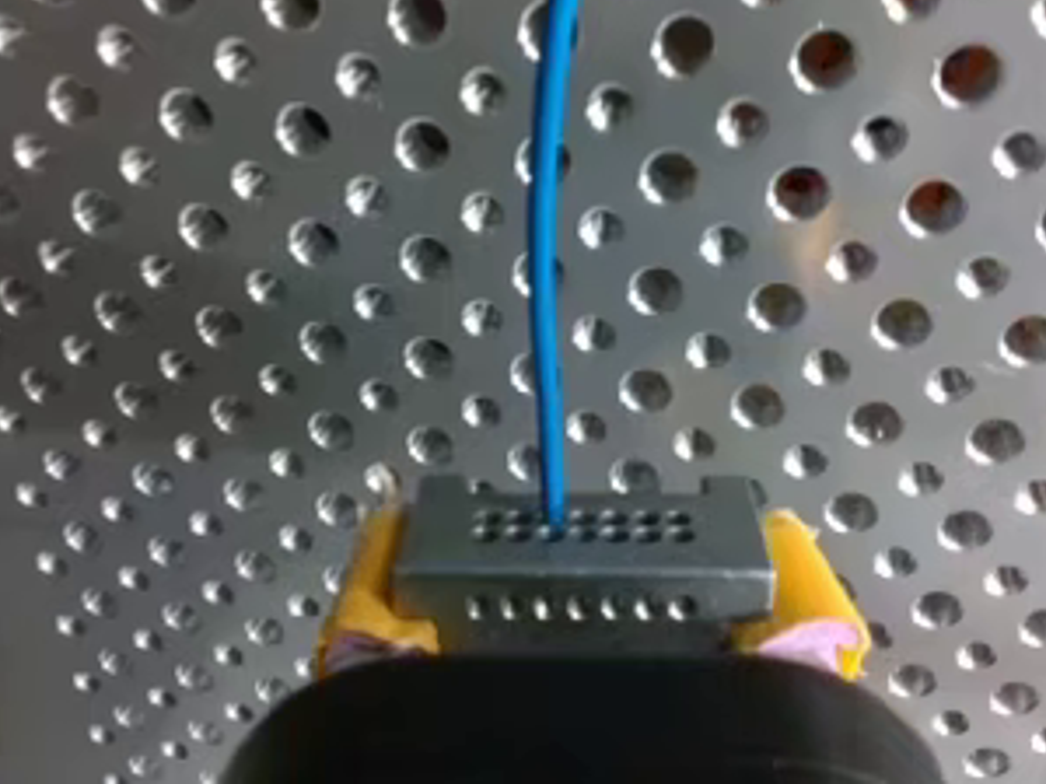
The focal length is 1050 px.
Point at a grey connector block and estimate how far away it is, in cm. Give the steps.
Pixel: (631, 582)
Edge pixels: (397, 563), (771, 568)
Apparent size = √((771 − 397)² + (568 − 563)²) = 374 px
Physical size ≈ 4.1 cm
Distance from the camera = focal length × physical size ÷ apparent size = 1050 × 4.1 ÷ 374 = 11.5 cm
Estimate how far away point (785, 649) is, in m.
0.112
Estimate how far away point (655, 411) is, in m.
0.191
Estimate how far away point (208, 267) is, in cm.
19.0
